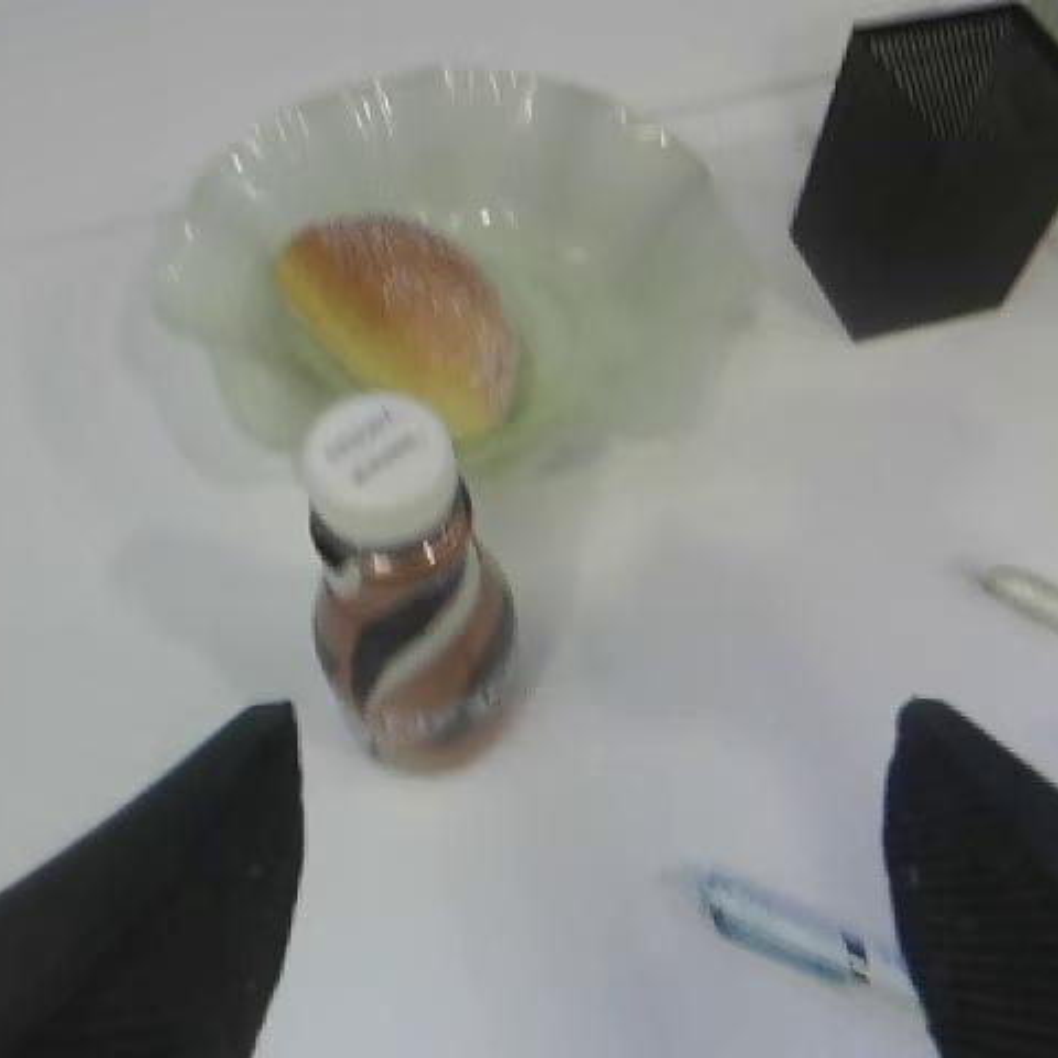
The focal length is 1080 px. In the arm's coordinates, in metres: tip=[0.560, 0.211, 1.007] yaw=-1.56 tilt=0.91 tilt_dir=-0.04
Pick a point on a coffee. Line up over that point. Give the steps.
Coffee: pixel (408, 583)
Going straight down, the gripper lands at: (531, 1010)
Offset right in the image ≈ -0.035 m
Offset up in the image ≈ 0.075 m
Image right, in the arm's axes = (cos(yaw), sin(yaw)) = (cos(-1.56), sin(-1.56)) = (0.011, -1.000)
Image up, in the arm's axes = (-sin(yaw), cos(yaw)) = (1.000, 0.011)
Move = offset right × image right + offset up × image up = -0.035 × (0.011, -1.000) + 0.075 × (1.000, 0.011) = (0.075, 0.036) m
Goal = tip + move = (0.560, 0.211) + (0.075, 0.036) = (0.635, 0.247) m
Length of the move = √(0.075² + 0.036²) = 0.083 m
Lined up to begin with (within 0.02 m)? 0.083 ≥ 0.02, so no
